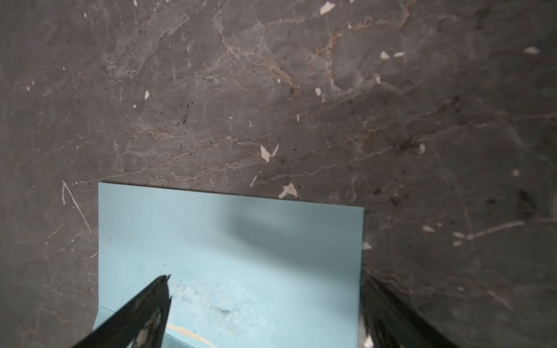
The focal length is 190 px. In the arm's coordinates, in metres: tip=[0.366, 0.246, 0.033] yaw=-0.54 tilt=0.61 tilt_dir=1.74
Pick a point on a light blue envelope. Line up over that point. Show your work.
Light blue envelope: pixel (262, 260)
Spot straight below the gripper: (279, 265)
Gap right in the image ≈ -0.012 m
Gap up in the image ≈ 0.001 m
Image right, in the arm's axes = (cos(yaw), sin(yaw)) = (cos(-0.54), sin(-0.54)) = (0.858, -0.514)
Image up, in the arm's axes = (-sin(yaw), cos(yaw)) = (0.514, 0.858)
Move = gap right × image right + gap up × image up = -0.012 × (0.858, -0.514) + 0.001 × (0.514, 0.858) = (-0.010, 0.007) m
New position = tip + move = (0.366, 0.246) + (-0.010, 0.007) = (0.356, 0.253) m
Distance to move = √((-0.010)² + 0.007²) = 0.012 m
Lined up before the move (within 0.02 m)? 0.012 < 0.02, so yes
